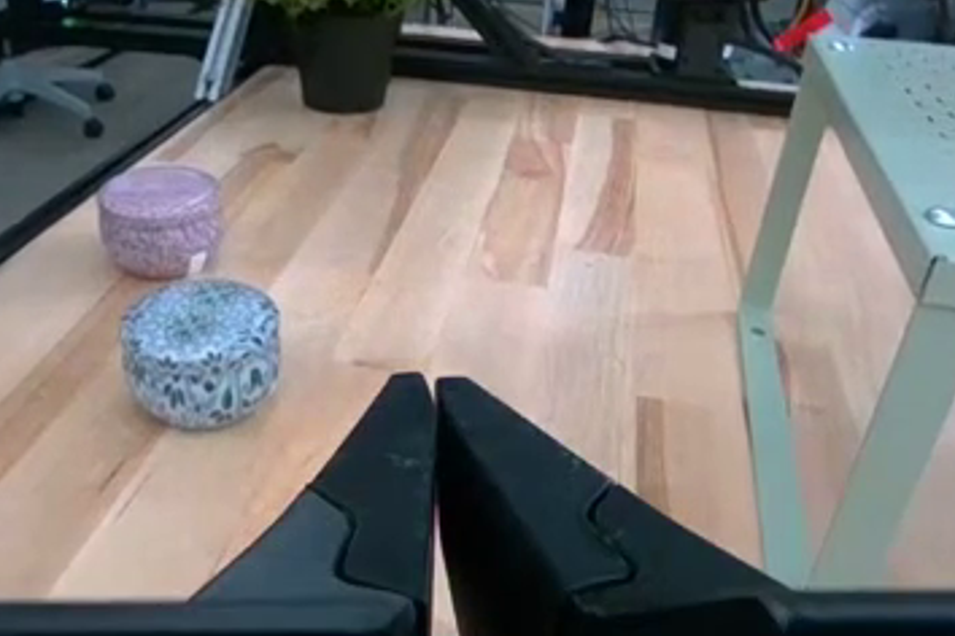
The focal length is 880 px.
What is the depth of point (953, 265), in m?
0.194
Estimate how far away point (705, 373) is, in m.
0.391
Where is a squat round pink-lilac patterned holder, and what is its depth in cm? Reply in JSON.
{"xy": [163, 225], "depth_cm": 42.8}
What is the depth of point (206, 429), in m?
0.348
